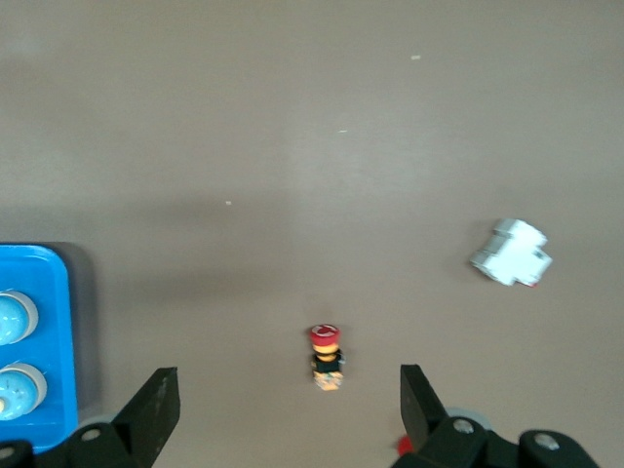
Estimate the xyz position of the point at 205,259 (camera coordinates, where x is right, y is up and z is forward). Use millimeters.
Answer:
(-137, -31, 475)

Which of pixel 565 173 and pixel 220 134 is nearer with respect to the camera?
pixel 220 134

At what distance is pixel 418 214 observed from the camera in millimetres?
488

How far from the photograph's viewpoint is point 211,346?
1.613ft

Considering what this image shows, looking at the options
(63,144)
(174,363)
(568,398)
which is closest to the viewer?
(63,144)

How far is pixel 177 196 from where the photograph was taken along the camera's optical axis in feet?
1.517

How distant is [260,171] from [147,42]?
196 mm

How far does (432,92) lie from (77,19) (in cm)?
42.5

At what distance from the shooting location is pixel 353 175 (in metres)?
0.476

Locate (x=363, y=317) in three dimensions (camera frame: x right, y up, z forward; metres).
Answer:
(0.065, -0.109, 0.502)

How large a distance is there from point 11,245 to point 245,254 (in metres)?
0.282

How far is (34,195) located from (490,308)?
1.967ft

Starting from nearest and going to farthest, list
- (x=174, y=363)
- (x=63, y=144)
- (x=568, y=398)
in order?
(x=63, y=144) < (x=174, y=363) < (x=568, y=398)

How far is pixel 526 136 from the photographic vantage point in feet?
1.591

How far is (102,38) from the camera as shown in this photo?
43.2cm

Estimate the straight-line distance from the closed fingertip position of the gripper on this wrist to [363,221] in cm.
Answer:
33.8

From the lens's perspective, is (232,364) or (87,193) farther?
(232,364)

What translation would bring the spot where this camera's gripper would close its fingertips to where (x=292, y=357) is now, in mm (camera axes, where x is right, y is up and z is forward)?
(-19, -103, 338)

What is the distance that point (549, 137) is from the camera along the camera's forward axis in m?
0.487

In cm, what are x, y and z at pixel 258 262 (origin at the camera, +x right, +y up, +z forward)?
(-7.1, -3.5, 48.1)

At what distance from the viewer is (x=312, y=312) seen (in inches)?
19.52

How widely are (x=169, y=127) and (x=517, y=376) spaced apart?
1.883ft

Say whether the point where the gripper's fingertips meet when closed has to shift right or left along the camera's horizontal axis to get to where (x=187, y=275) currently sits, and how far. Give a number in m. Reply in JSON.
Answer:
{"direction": "left", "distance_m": 0.149}

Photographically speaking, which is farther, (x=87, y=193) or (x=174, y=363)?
(x=174, y=363)

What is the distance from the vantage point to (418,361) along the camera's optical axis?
51.6 centimetres

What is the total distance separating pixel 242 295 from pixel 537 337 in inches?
16.28

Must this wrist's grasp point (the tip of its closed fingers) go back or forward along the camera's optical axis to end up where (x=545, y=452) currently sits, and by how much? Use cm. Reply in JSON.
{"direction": "back", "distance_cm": 7.2}
